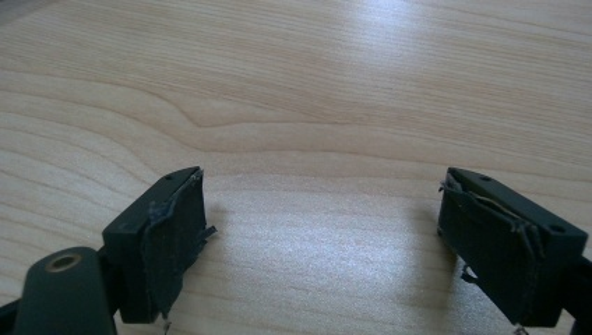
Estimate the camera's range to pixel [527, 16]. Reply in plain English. The camera sees pixel [527, 16] at a depth of 19.1 cm.
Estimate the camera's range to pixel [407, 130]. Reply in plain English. The camera sees pixel [407, 130] at a depth of 15.1 cm.
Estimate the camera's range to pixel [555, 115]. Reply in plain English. The camera sees pixel [555, 115] at a depth of 15.6 cm.
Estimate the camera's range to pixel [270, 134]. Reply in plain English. The camera sees pixel [270, 134] at a depth of 14.9 cm.
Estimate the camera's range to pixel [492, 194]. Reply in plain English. The camera sees pixel [492, 194] at a depth of 7.6 cm.
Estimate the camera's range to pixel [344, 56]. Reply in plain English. The camera sees pixel [344, 56] at a depth of 17.4 cm.
